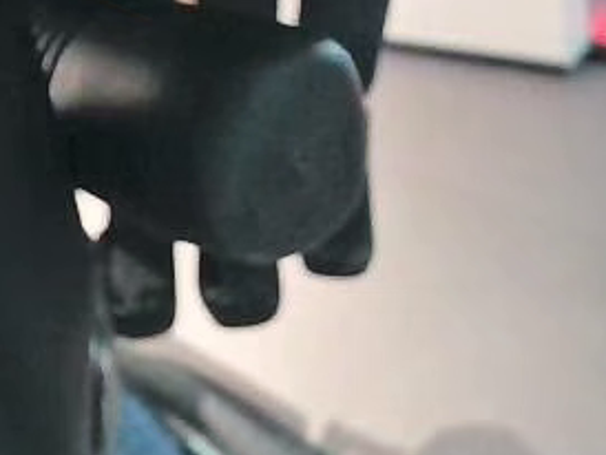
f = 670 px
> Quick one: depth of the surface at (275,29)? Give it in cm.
9.3 centimeters
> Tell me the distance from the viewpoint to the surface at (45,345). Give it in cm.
7.9 centimeters
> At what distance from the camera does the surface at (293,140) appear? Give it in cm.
9.6 centimeters
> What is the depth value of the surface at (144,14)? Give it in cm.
9.4 centimeters
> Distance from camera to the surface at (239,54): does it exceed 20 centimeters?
no
